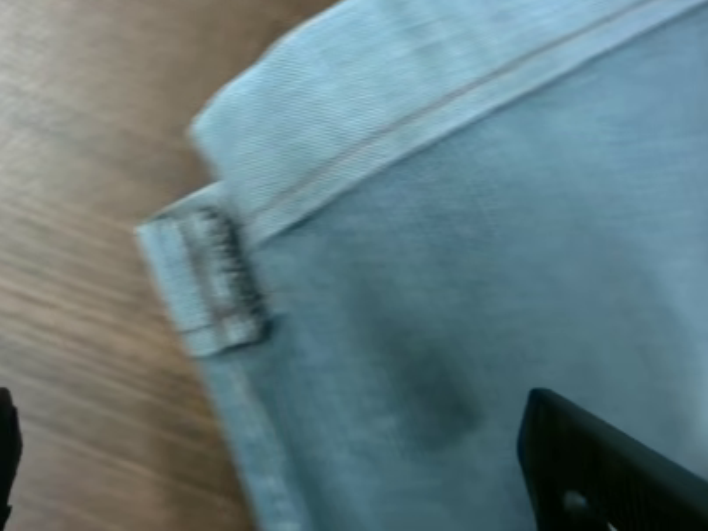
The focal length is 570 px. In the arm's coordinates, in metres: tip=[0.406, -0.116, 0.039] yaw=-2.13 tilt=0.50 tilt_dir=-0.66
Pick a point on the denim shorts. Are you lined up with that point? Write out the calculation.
Denim shorts: at (512, 209)
Going straight down, the gripper lands at: (259, 362)
Error right in the picture ≈ 0.062 m
Error up in the picture ≈ 0.039 m
Picture right, in the arm's axes = (cos(yaw), sin(yaw)) = (cos(-2.13), sin(-2.13)) = (-0.531, -0.848)
Picture up, in the arm's axes = (-sin(yaw), cos(yaw)) = (0.848, -0.531)
Move = error right × picture right + error up × picture up = 0.062 × (-0.531, -0.848) + 0.039 × (0.848, -0.531) = (0.000, -0.073) m
Target = tip + move = (0.406, -0.116) + (0.000, -0.073) = (0.406, -0.189) m
Distance to move = √(0.000² + (-0.073)²) = 0.073 m
Lined up (within 0.02 m)? 0.073 ≥ 0.02, so no
